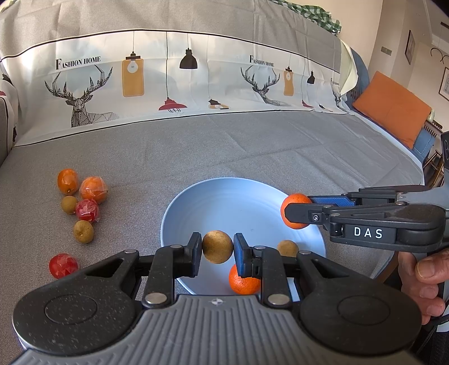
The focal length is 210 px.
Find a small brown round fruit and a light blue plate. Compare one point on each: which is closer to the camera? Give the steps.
Small brown round fruit: pixel (217, 243), depth ~ 13.9 cm
Light blue plate: pixel (231, 205), depth ~ 28.9 cm
Depths: 13.9 < 28.9
Answer: small brown round fruit
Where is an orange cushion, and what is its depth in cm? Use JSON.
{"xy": [385, 102], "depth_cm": 99.2}
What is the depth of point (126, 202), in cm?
26.9
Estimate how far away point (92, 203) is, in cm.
22.3
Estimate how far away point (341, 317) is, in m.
0.046
